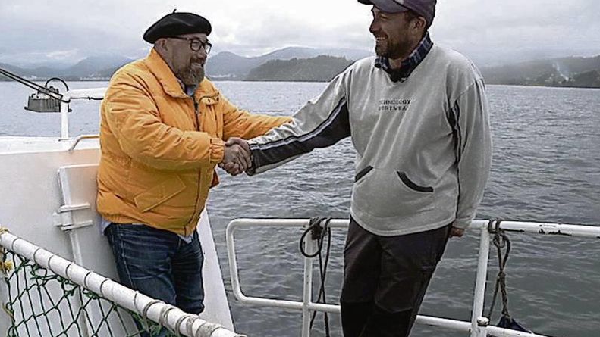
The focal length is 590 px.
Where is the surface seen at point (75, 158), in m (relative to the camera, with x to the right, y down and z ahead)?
(-1.07, -0.05, 2.82)

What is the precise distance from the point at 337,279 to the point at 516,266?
2.67m

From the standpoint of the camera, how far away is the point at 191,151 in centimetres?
233

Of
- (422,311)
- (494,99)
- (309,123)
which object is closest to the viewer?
(309,123)

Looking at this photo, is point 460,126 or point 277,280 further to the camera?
point 277,280

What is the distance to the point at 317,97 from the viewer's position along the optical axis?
8.64 ft

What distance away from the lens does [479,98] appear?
219cm

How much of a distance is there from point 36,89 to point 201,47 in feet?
7.81

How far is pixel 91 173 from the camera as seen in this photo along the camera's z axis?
2.76 meters

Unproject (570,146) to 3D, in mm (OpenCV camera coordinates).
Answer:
(9992, -811, 21561)

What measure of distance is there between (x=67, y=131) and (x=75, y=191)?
1.67 meters

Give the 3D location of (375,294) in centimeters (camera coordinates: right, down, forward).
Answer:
(32, 52, 245)

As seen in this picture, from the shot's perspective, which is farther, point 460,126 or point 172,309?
point 460,126

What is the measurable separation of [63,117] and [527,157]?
1697cm

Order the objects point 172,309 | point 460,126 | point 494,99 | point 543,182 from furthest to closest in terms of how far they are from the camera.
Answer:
point 494,99 > point 543,182 > point 460,126 > point 172,309

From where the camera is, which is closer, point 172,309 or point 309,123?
point 172,309

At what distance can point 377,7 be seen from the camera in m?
2.24

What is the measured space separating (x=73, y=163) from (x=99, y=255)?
454mm

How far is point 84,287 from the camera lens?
1449mm

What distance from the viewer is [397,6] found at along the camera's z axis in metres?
2.21

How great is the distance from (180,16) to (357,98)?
82 centimetres

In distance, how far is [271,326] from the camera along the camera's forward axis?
20.9ft

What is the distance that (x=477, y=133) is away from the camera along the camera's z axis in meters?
2.22
